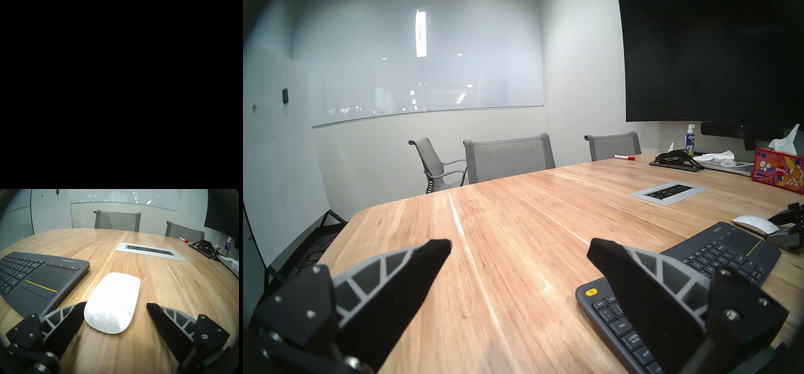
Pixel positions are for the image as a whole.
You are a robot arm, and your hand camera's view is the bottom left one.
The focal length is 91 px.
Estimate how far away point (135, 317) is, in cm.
10.9
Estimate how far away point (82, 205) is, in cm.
218.6
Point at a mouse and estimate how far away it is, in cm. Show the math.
Location: (112, 303)
Edges: (90, 295), (134, 309)
Size in pixels = sqrt((134 - 90)^2 + (309 - 295)^2) = 46 px
True size: about 5.6 cm
Depth = focal length * true size / size in pixels = 91 * 5.6 / 46 = 11.1 cm
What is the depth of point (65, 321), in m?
0.07
